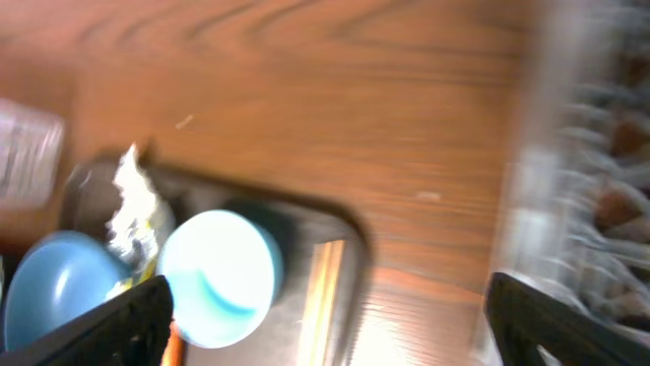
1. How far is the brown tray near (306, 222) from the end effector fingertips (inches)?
about 9.1 in
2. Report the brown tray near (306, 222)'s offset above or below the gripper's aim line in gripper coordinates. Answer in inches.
4.0 in down
